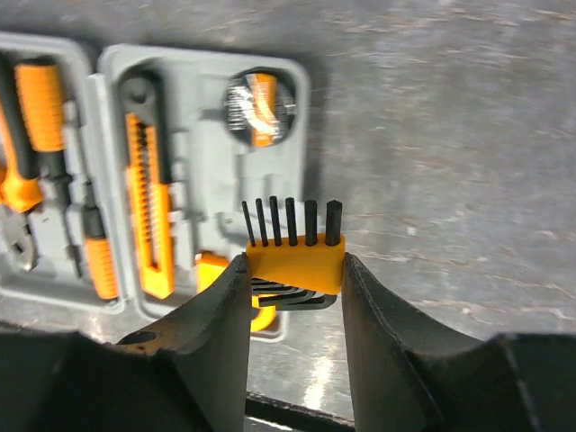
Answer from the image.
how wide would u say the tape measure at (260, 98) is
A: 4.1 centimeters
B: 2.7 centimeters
A
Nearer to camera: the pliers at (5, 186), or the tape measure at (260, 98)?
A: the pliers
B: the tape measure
B
